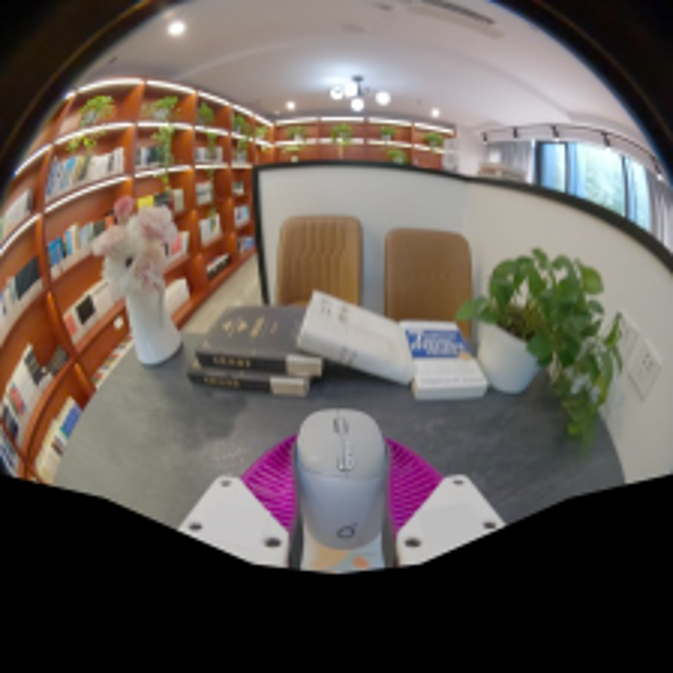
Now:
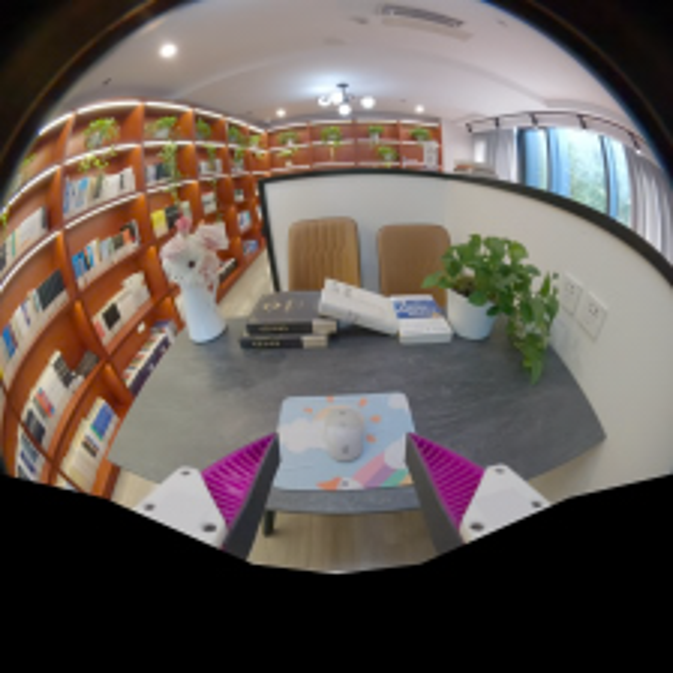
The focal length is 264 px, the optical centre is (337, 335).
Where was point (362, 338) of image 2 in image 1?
[358, 385]
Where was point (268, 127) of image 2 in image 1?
[276, 120]
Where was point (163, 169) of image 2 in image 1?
[157, 153]
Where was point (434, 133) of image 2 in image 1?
[447, 140]
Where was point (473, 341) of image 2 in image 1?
[509, 394]
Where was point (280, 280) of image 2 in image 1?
[268, 285]
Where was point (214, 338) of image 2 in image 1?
[164, 360]
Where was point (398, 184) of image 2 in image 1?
[412, 183]
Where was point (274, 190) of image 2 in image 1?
[269, 180]
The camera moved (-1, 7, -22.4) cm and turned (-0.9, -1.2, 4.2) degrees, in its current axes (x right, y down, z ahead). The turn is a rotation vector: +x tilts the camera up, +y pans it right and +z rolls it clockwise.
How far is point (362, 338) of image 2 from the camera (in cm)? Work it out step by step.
Same point in image 1: (358, 385)
Lens distortion: small
Corrected for the turn = (358, 385) rotated by (0.9, 1.2, -4.2) degrees = (367, 379)
Parallax in y = 379 − 338 = 41 px
Pixels from centre = 379 − 335 = 44 px
Depth = (focal length × move down − pixels from centre × move ahead) ÷ parallax = (264 × 7 − 44 × (-22.4)) ÷ 41 = (1848 − (-985.6)) ÷ 41 = 2833.6 ÷ 41 = 69.1 cm
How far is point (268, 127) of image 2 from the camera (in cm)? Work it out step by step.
Same point in image 1: (276, 120)
Lens distortion: too large to triangulate
Depth by eye ≈ 347.5 cm
